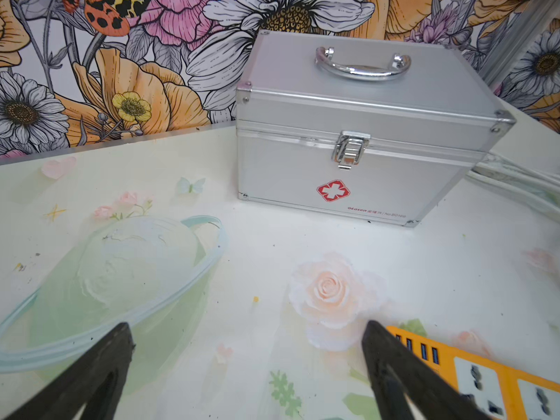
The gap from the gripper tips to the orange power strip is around 0.262 m.
